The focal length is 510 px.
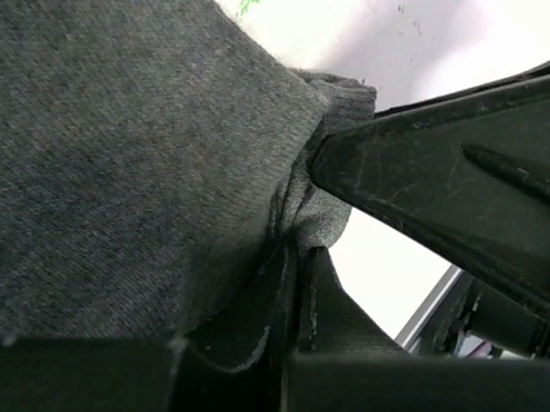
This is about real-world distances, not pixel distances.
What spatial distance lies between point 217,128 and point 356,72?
7.4 centimetres

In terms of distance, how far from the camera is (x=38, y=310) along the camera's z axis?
9.7cm

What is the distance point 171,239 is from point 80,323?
0.025 metres

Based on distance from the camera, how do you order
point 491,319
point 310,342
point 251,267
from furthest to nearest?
point 491,319 > point 251,267 > point 310,342

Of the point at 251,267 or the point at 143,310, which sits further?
the point at 251,267

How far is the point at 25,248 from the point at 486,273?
3.63 inches

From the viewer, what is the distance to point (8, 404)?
0.034 meters

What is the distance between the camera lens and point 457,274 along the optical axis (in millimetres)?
399

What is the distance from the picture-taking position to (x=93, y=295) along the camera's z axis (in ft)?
0.343

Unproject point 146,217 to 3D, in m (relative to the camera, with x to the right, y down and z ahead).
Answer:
(-0.026, 0.002, 0.109)

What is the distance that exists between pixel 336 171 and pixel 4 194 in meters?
0.066

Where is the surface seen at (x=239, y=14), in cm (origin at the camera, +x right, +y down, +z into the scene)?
(-0.8, -4.4, 11.8)

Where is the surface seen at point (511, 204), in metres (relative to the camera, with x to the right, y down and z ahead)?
(0.053, 0.000, 0.109)

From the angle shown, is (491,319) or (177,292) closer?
(177,292)

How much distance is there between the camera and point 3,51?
7.8 cm

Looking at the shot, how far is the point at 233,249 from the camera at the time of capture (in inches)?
5.20

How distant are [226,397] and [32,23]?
6.5 centimetres

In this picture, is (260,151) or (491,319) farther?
(491,319)

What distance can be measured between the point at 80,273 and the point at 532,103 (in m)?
0.100

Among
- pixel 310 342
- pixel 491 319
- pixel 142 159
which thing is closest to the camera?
pixel 310 342

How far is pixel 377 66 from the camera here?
18.0cm

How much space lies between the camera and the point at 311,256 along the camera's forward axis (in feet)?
0.428

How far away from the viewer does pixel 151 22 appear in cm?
9.6
